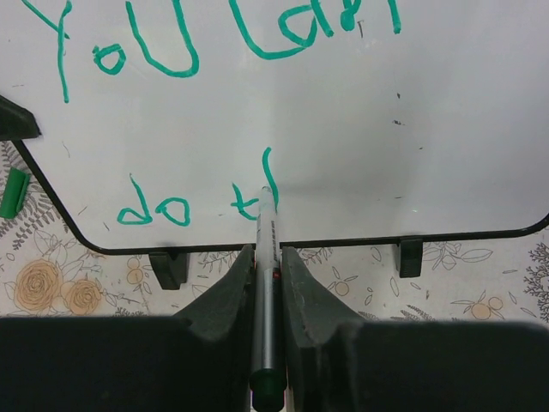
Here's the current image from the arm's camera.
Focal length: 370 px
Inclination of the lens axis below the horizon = 73°
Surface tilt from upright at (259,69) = 36°
